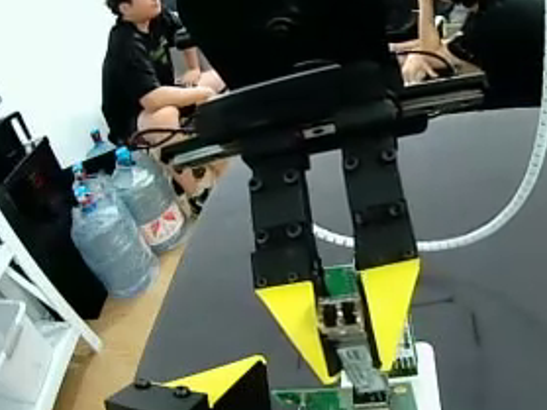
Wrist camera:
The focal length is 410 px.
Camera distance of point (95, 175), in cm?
180.1 cm
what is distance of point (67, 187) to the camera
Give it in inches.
66.6 in
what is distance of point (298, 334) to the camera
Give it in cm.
16.0 cm
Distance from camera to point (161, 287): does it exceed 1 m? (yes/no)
Yes
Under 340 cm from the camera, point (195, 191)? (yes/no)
Yes
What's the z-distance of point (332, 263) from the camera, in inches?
17.4 in
